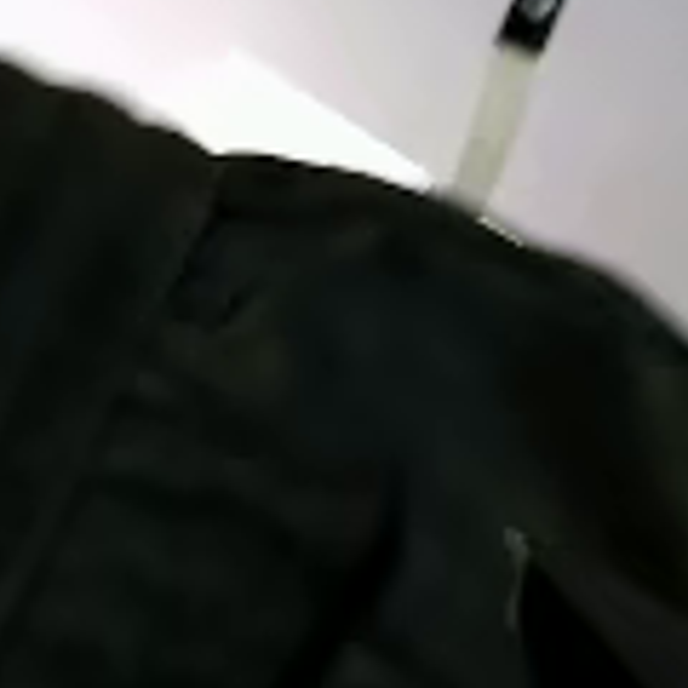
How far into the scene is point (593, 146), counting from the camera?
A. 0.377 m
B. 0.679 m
A
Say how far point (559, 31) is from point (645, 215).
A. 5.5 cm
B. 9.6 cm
A
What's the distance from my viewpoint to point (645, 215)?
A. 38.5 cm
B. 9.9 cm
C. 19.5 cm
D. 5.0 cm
A
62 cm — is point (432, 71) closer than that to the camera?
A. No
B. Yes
B
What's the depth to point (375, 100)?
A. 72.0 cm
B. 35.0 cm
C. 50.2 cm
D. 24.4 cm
B
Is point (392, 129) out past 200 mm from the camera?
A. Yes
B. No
A
